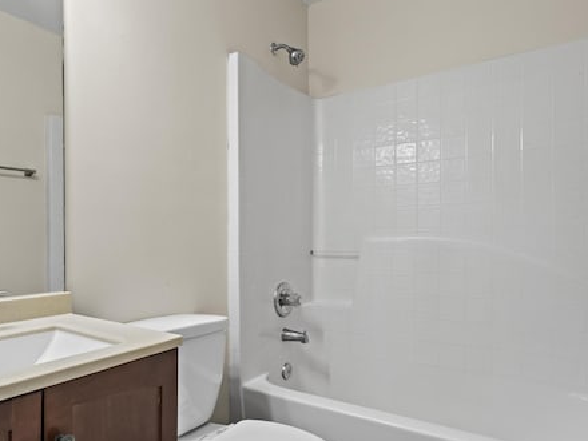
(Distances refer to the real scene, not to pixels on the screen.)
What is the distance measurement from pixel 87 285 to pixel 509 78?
197 cm

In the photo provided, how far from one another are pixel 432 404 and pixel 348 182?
1214 mm

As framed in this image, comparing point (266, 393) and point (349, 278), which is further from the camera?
point (349, 278)

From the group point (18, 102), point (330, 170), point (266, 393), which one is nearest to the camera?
point (18, 102)

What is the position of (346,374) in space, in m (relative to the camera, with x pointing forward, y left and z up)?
(2.20, -0.28, -0.83)

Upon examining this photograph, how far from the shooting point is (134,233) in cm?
145

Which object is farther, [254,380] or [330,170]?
[330,170]

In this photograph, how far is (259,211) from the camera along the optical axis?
6.49 feet

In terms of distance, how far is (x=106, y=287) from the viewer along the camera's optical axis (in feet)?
4.41

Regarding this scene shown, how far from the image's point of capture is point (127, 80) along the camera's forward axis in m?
1.45

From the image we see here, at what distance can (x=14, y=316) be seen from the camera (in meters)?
1.10

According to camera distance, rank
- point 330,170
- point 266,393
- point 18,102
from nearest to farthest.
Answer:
point 18,102 → point 266,393 → point 330,170

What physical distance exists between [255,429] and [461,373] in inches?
44.1

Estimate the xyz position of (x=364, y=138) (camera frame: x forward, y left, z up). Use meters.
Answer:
(2.32, -0.38, 0.44)

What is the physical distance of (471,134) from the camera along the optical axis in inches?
80.4

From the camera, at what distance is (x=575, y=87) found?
1851 mm

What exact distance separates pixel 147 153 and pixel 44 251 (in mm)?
501

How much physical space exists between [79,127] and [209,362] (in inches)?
35.1

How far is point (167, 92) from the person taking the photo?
1.61 m

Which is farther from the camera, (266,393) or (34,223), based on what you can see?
(266,393)

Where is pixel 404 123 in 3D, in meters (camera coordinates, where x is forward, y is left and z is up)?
(2.21, -0.56, 0.50)

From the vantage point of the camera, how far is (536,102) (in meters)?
1.92

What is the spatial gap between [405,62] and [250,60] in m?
0.85
